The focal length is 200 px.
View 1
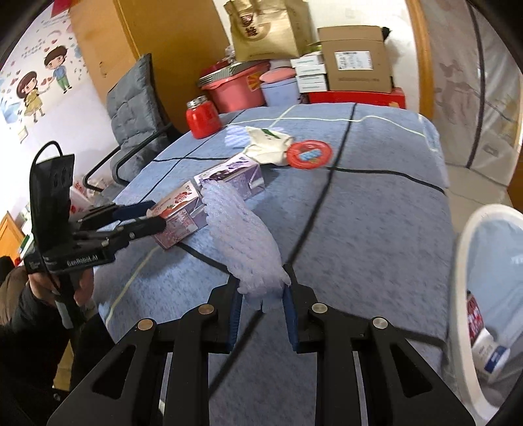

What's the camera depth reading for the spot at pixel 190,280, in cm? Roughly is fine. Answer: 18 cm
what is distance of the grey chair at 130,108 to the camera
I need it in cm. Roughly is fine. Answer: 53 cm
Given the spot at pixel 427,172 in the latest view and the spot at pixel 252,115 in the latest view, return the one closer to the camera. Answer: the spot at pixel 427,172 in the latest view
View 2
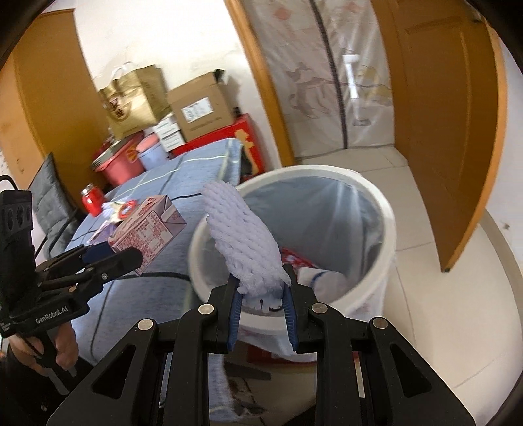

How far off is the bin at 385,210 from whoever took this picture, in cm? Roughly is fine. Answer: 19 cm
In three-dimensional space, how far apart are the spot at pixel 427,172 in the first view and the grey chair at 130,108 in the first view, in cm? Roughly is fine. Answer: 83 cm
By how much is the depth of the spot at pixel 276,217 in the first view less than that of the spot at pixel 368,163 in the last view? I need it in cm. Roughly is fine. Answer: 92 cm
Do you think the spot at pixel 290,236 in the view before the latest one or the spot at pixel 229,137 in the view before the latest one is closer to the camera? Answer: the spot at pixel 290,236 in the view before the latest one
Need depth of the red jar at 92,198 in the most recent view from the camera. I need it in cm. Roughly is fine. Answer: 50 cm
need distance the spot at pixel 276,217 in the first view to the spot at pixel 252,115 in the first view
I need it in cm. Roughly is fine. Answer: 39 cm
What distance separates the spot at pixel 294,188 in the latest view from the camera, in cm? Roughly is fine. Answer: 31 cm
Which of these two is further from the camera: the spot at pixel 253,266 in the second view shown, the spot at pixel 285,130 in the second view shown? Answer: the spot at pixel 285,130 in the second view shown
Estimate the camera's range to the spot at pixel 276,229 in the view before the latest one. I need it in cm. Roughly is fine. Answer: 19 cm
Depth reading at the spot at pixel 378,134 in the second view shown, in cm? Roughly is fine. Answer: 116 cm
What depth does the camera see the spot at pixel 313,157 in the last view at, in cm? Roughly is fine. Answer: 134 cm
